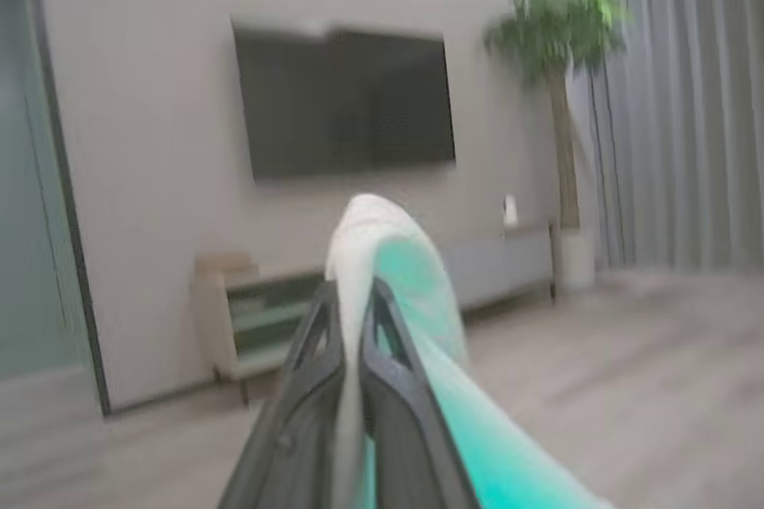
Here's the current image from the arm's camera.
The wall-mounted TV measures 0.69 m across.
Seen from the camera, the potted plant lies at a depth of 2.84 m.
